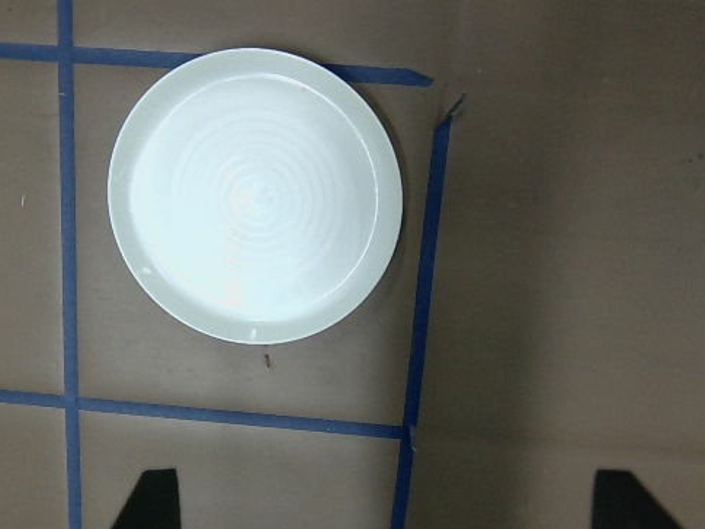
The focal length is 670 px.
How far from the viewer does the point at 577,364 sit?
1.474ft

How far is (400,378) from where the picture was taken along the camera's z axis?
0.453 metres

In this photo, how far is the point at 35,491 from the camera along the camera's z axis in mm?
474

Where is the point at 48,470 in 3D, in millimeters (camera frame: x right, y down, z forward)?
(-218, 148, 470)

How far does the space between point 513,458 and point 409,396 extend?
0.278ft

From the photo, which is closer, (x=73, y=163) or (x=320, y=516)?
(x=73, y=163)

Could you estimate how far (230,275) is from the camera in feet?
1.419

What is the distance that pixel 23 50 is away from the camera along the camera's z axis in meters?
0.405

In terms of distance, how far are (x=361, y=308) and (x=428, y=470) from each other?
0.410ft

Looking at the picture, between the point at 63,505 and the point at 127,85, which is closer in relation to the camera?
the point at 127,85

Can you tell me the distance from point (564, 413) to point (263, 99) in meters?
0.284

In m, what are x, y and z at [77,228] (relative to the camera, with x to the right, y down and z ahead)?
(-0.180, -0.023, 0.431)

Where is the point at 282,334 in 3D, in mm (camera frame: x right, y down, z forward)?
(-46, 46, 438)

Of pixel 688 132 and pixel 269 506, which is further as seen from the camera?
pixel 269 506

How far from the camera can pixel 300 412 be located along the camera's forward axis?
45.9 centimetres

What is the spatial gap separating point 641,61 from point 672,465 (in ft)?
0.874

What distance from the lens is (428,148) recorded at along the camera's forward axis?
0.419m

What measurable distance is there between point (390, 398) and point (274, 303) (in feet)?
0.337

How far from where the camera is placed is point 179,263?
429mm

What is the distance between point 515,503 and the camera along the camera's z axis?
47.3 cm
